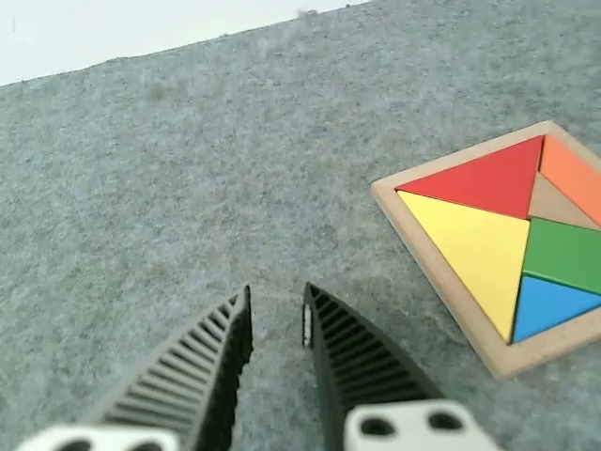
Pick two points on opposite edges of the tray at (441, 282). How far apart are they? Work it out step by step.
Actual size ≈ 11.0 cm
Edge pixels: (475, 146), (554, 357)
Size in the image = √((554 - 475)² + (357 - 146)²) = 225 px
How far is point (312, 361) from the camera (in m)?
0.179
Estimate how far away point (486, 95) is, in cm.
26.1
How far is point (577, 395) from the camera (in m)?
0.162
